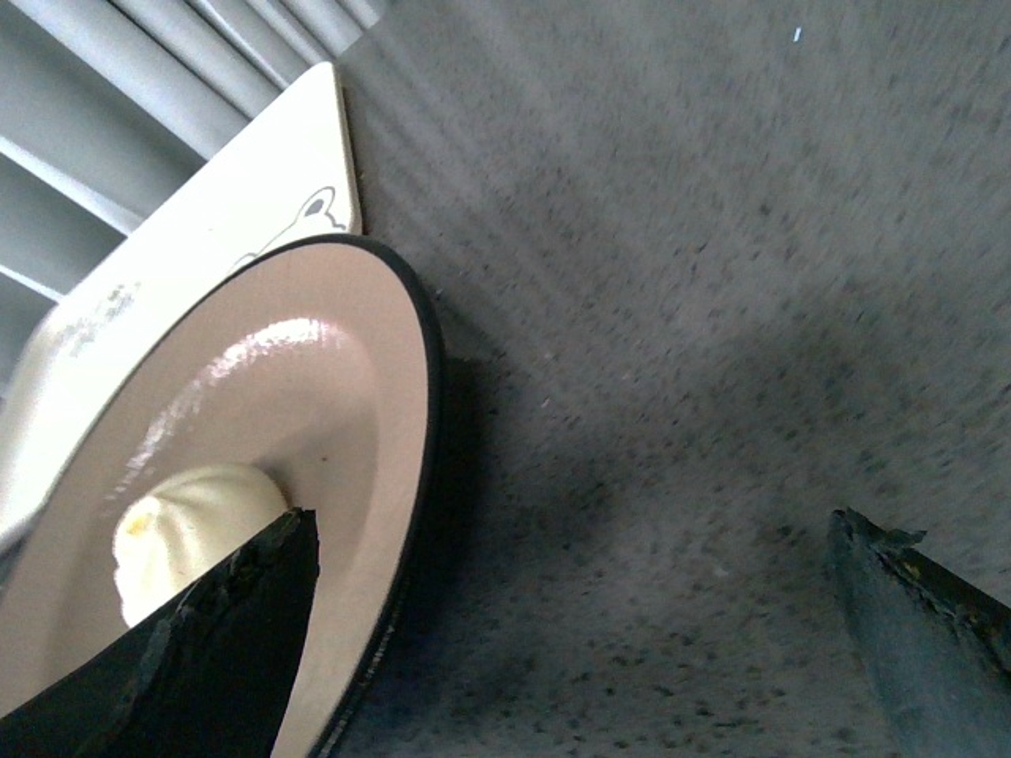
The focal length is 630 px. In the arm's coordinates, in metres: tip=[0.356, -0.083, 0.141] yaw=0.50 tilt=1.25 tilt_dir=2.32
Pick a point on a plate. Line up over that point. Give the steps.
Plate: pixel (300, 371)
Going straight down, the gripper lands at: (706, 623)
Offset right in the image ≈ -0.126 m
Offset up in the image ≈ 0.104 m
Image right, in the arm's axes = (cos(yaw), sin(yaw)) = (cos(0.50), sin(0.50)) = (0.878, 0.479)
Image up, in the arm's axes = (-sin(yaw), cos(yaw)) = (-0.479, 0.878)
Move = offset right · image right + offset up · image up = -0.126 · (0.878, 0.479) + 0.104 · (-0.479, 0.878) = (-0.160, 0.031) m
Goal = tip + move = (0.356, -0.083) + (-0.160, 0.031) = (0.196, -0.052) m
Distance to move = √((-0.160)² + 0.031²) = 0.163 m
Lined up before the move (within 0.02 m)? 0.163 ≥ 0.02, so no
